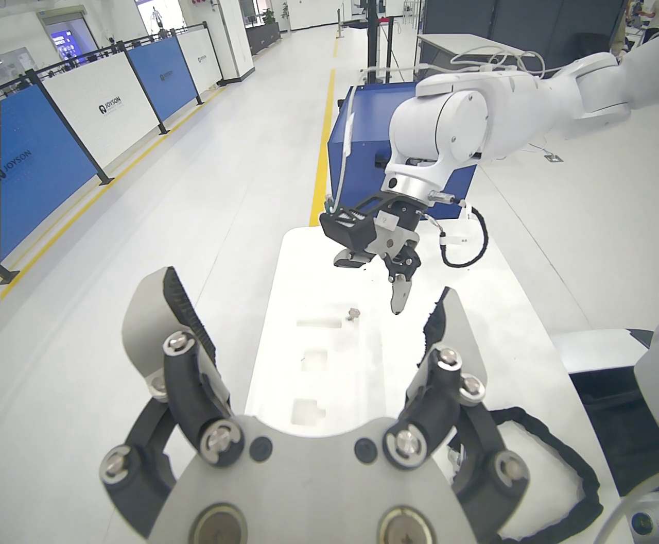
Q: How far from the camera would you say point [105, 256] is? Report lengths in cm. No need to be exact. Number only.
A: 182
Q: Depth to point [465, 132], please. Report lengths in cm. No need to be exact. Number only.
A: 27
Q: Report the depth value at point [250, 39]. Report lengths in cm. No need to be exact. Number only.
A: 545
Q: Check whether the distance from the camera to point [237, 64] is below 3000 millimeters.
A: nope
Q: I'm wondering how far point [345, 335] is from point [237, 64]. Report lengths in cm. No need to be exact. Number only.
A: 644
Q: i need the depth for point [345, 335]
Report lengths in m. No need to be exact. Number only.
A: 0.50
